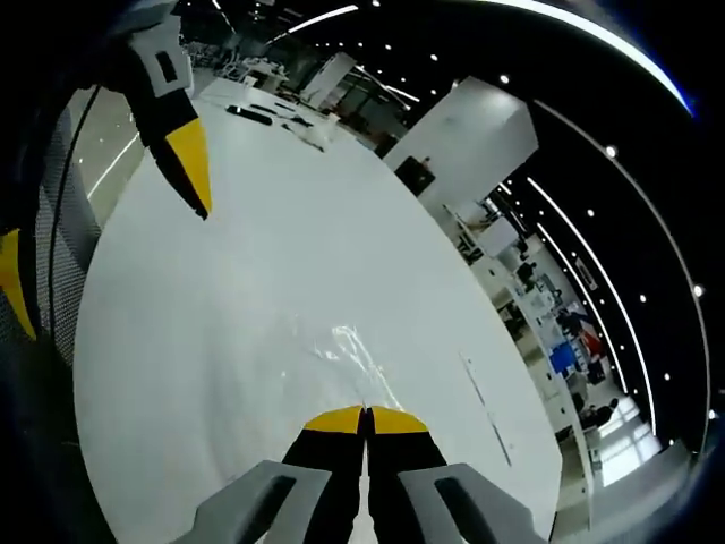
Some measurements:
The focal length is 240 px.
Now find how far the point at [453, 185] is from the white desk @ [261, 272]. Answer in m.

2.57 m

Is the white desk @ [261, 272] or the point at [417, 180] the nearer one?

The white desk @ [261, 272]

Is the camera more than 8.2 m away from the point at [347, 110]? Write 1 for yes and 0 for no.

0

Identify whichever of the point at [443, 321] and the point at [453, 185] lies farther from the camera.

The point at [453, 185]

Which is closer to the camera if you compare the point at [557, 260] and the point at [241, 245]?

The point at [241, 245]

